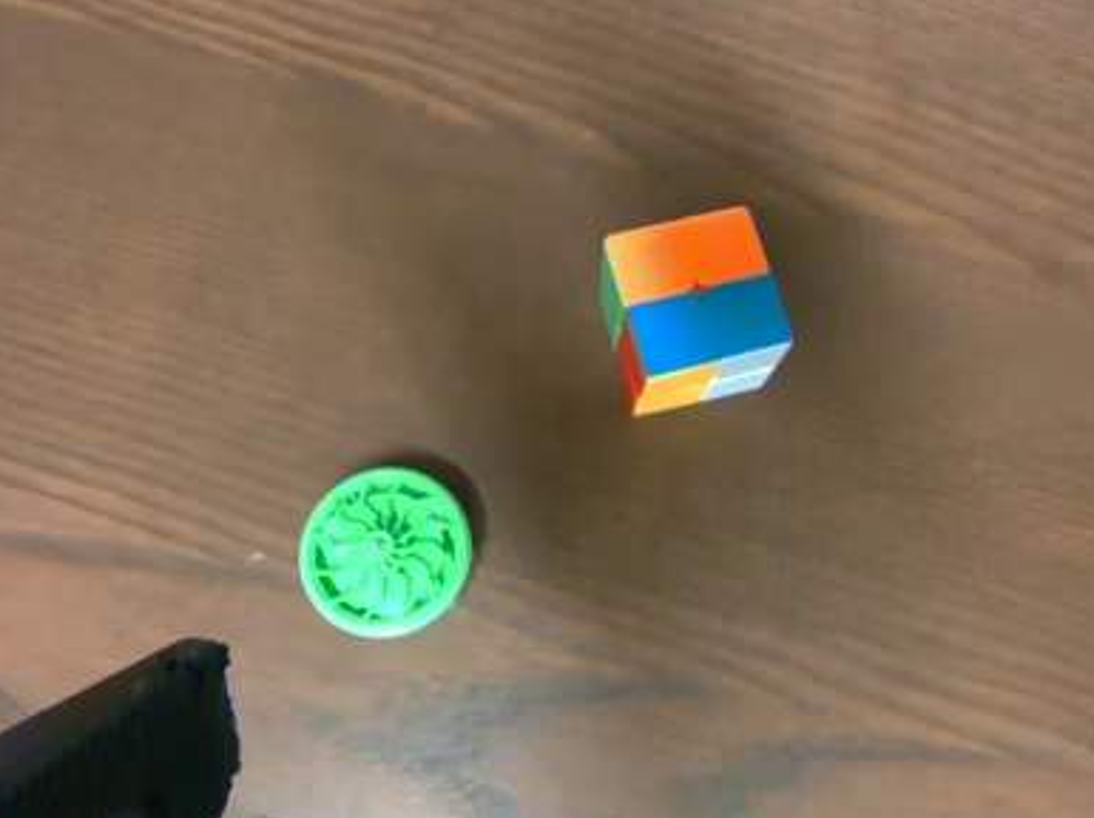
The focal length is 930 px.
Question: After a 180-degree roll of the camera about its lens axis, is the green round toy at [385, 543] pictured to the left or right of the multicoloured cube at [700, 333]?
Answer: right

Question: Project the centers of the multicoloured cube at [700, 333] and the green round toy at [385, 543] onto the image's horizontal axis. Which end of the resulting interval, left or right, comes from the multicoloured cube at [700, 333]?
Answer: right

Question: If paint floods the photo upward from the bottom, does the multicoloured cube at [700, 333] stay clear of it longer than the green round toy at [385, 543]?
Answer: yes

